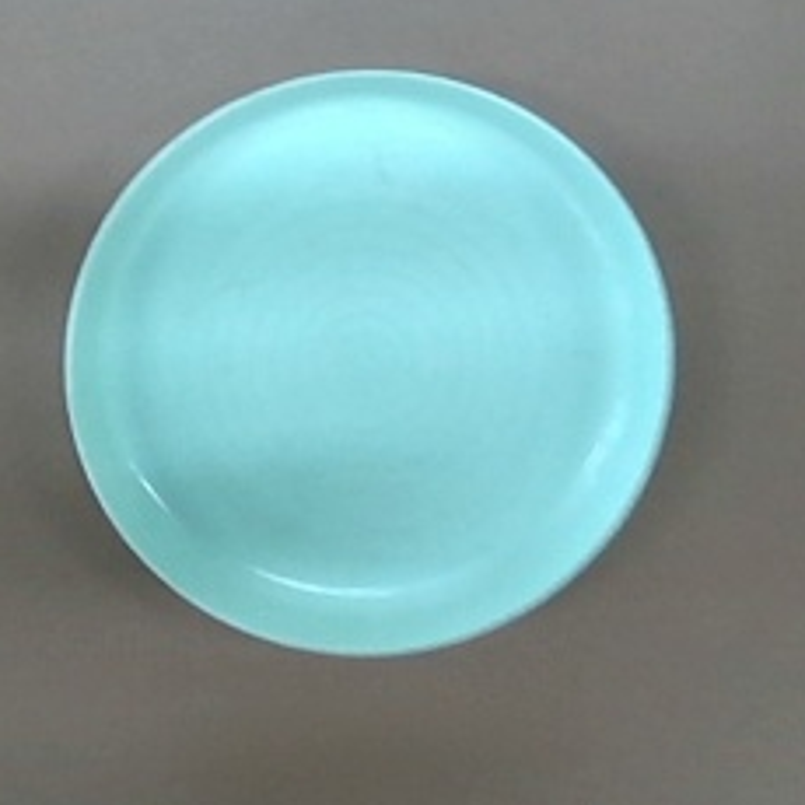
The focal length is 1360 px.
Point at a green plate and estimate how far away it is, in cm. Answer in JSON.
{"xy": [376, 323], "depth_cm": 42.5}
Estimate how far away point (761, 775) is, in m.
0.467
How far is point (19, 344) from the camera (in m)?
0.427
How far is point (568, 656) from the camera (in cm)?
45.6
